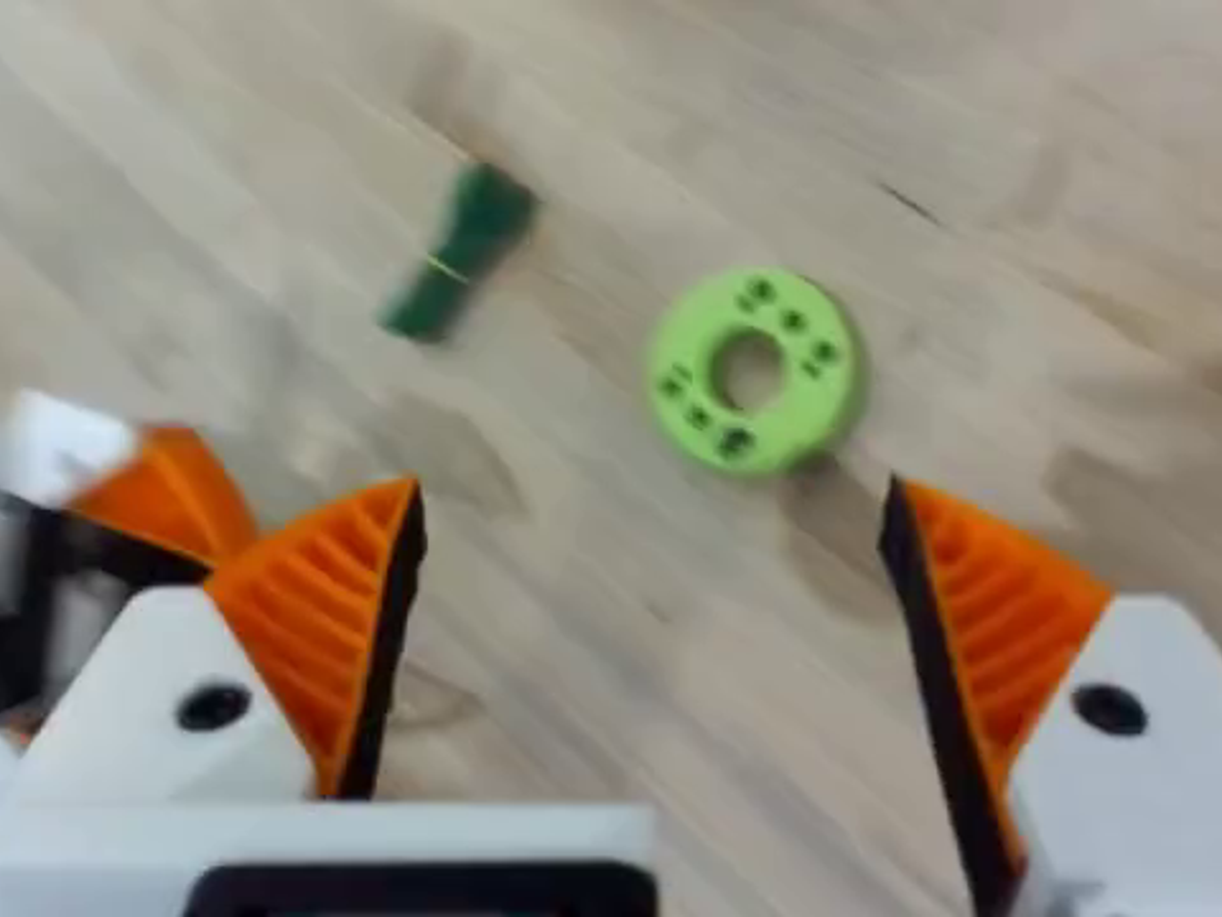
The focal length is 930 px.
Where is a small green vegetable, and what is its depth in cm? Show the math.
Position in the image: (456, 248)
Edge pixels: (420, 339), (508, 176)
Apparent span = √((508 − 420)² + (339 − 176)²) = 185 px
Physical span ≈ 9.1 cm
Distance = focal length × physical span / apparent span = 930 × 9.1 / 185 = 45.7 cm
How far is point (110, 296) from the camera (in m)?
0.580
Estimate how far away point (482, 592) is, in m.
0.475
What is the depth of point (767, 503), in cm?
41.1
